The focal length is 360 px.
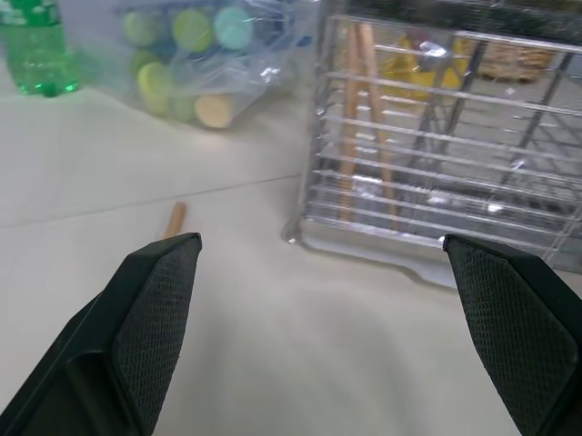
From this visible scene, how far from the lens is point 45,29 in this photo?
0.360 metres

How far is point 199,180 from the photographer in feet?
0.925

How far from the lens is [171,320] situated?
0.258 feet

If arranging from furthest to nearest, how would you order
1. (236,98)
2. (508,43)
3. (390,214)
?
1. (236,98)
2. (390,214)
3. (508,43)

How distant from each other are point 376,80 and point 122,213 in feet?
0.586

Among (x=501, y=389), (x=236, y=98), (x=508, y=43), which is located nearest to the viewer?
(x=501, y=389)

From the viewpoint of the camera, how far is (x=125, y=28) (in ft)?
1.239

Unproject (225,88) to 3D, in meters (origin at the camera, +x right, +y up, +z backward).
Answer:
(-0.056, 0.115, -0.313)

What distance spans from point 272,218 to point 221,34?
184 mm

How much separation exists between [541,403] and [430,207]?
0.482ft

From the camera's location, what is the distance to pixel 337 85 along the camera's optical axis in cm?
17.7

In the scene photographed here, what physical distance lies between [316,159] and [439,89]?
7.1 cm

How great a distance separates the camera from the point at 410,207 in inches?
7.99

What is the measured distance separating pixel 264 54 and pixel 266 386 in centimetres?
27.4

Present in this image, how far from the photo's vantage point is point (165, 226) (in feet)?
0.762

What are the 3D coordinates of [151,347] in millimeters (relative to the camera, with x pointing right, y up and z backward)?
(-26, -24, -69)

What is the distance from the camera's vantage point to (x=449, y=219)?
0.201m

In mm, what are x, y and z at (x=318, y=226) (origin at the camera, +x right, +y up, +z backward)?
(18, -4, -224)

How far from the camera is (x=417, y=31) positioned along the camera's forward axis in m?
0.142

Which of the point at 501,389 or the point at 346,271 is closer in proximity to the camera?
the point at 501,389

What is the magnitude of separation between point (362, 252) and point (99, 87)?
0.360 metres

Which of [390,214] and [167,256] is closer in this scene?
[167,256]

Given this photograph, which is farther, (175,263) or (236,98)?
(236,98)
